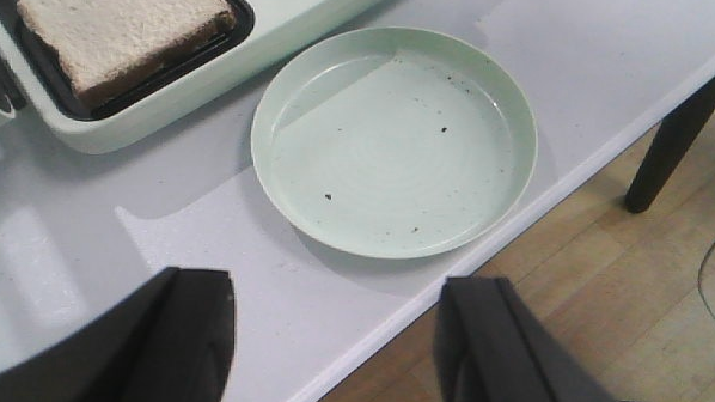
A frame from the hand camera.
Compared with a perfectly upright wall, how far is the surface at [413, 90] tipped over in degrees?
90

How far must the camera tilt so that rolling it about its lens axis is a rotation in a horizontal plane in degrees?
29

